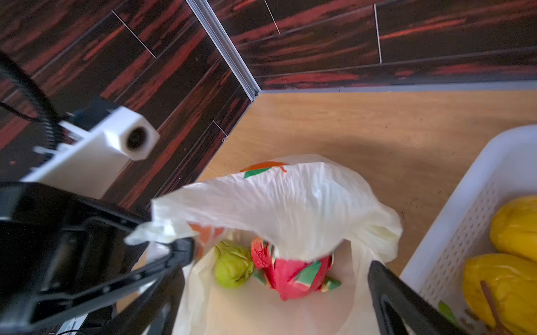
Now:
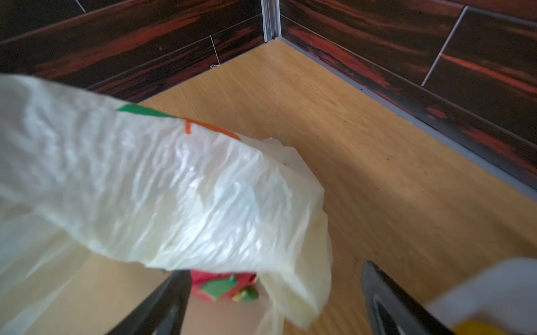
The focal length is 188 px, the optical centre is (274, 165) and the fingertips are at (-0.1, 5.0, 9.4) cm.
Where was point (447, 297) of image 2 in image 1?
[456, 189]
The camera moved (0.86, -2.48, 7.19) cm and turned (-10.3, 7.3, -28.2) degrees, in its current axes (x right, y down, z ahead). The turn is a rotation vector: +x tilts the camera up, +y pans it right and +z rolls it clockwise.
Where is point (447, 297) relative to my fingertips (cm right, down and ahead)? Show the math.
In image 1: (456, 189)
Lens distortion: small
Corrected for the turn = (456, 189) rotated by (10.3, -7.3, 28.2) degrees = (389, 222)
Disparity in y = 222 − 297 = -75 px
Pixels from centre = 222 − 165 = 57 px
Depth = (focal length × move down − pixels from centre × move ahead) / disparity = (188 × (-2.48) − 57 × 7.19) / (-75) = (-466.24 − 409.83) / (-75) = -876.07 / (-75) = 11.7 cm
Right of the camera ≈ 10.8 cm
Down from the camera ≈ 7.8 cm
From the fingertips = (right, down, depth) − fingertips = (10.8, 7.8, 11.7) − (-0.1, 5.0, 9.4) = (10.9, 2.8, 2.3) cm
Between the fingers? no
